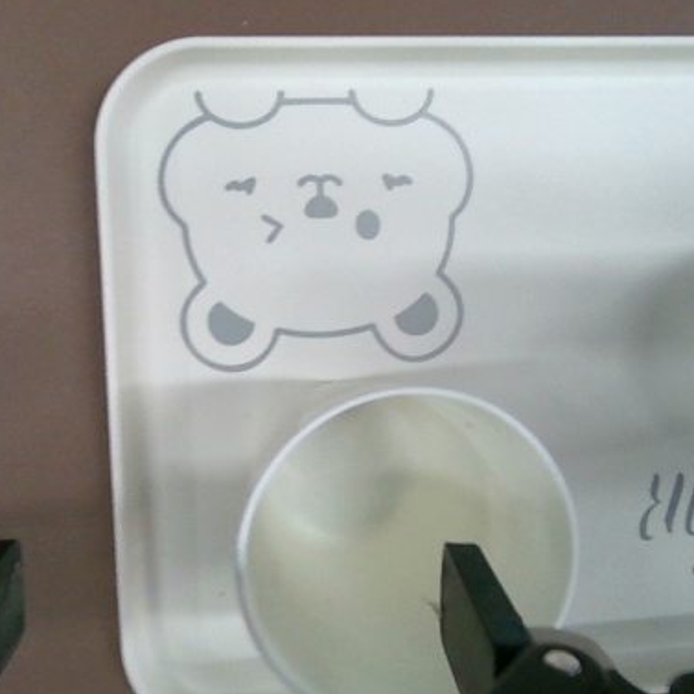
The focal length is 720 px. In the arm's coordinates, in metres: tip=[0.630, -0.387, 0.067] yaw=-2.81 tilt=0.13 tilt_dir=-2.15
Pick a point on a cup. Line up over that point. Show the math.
Cup: at (400, 474)
Spot straight below the gripper: (231, 581)
Offset right in the picture ~ 0.059 m
Offset up in the picture ~ 0.006 m
Picture right, in the arm's axes = (cos(yaw), sin(yaw)) = (cos(-2.81), sin(-2.81)) = (-0.946, -0.326)
Picture up, in the arm's axes = (-sin(yaw), cos(yaw)) = (0.326, -0.946)
Move = offset right * picture right + offset up * picture up = 0.059 * (-0.946, -0.326) + 0.006 * (0.326, -0.946) = (-0.054, -0.025) m
Goal = tip + move = (0.630, -0.387) + (-0.054, -0.025) = (0.576, -0.412) m
Distance to move = sqrt((-0.054)**2 + (-0.025)**2) = 0.060 m
Lined up before moving (within 0.02 m)? 0.060 >= 0.02, so no
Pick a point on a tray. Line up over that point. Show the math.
Tray: at (558, 210)
Spot straight below the gripper: (231, 581)
Offset right in the picture ~ 0.116 m
Offset up in the picture ~ 0.093 m
Picture right, in the arm's axes = (cos(yaw), sin(yaw)) = (cos(-2.81), sin(-2.81)) = (-0.946, -0.326)
Picture up, in the arm's axes = (-sin(yaw), cos(yaw)) = (0.326, -0.946)
Move = offset right * picture right + offset up * picture up = 0.116 * (-0.946, -0.326) + 0.093 * (0.326, -0.946) = (-0.079, -0.126) m
Goal = tip + move = (0.630, -0.387) + (-0.079, -0.126) = (0.551, -0.513) m
Distance to move = sqrt((-0.079)**2 + (-0.126)**2) = 0.149 m
Lined up before moving (within 0.02 m)? 0.149 >= 0.02, so no
